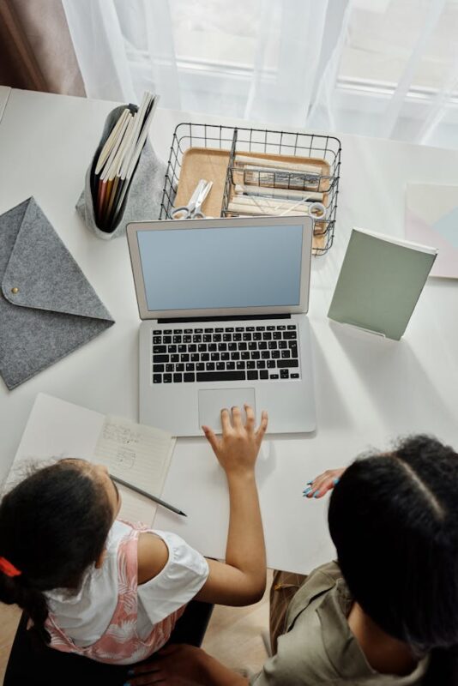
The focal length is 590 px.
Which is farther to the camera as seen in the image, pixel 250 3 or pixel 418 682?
pixel 250 3

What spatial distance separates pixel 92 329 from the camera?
1.02 m

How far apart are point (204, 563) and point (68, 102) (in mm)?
921

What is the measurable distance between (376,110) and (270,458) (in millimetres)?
1144

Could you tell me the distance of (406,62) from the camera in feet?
4.92

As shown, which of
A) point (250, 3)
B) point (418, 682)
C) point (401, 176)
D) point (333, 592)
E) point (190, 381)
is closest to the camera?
point (418, 682)

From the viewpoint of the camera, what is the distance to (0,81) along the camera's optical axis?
1.27 m

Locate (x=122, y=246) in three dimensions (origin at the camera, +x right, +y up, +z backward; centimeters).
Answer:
(-19, 18, -108)

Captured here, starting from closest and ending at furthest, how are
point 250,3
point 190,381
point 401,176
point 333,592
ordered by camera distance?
point 333,592
point 190,381
point 401,176
point 250,3

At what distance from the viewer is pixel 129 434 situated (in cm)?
94

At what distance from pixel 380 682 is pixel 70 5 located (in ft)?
4.69

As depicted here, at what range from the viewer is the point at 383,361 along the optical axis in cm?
99

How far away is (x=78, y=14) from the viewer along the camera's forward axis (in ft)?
4.48

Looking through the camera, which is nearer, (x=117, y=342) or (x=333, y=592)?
(x=333, y=592)

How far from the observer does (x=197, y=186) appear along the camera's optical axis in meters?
1.10

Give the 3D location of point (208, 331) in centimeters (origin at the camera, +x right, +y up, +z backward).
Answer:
(-3, 2, -99)

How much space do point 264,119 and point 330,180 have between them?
23.9 inches

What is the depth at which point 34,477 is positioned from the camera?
73 cm

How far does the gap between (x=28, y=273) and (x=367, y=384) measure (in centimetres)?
61

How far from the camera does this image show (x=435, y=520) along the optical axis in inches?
22.8

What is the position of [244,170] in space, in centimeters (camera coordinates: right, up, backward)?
(3, 31, -106)

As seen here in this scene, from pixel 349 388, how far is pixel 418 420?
119 mm

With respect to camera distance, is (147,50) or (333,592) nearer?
(333,592)
